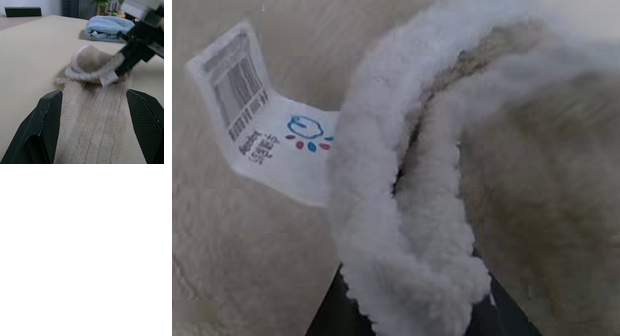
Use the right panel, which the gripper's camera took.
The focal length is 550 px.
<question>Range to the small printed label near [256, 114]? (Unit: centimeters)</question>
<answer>~11.2 centimeters</answer>
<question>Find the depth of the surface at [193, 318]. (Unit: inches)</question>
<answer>~3.7 inches</answer>
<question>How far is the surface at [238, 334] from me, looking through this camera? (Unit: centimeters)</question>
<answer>~9.4 centimeters</answer>
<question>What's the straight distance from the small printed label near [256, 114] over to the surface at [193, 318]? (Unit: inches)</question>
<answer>~1.7 inches</answer>
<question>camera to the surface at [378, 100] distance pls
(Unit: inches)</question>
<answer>~3.0 inches</answer>
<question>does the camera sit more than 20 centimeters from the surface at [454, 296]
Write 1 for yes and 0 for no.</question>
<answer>0</answer>
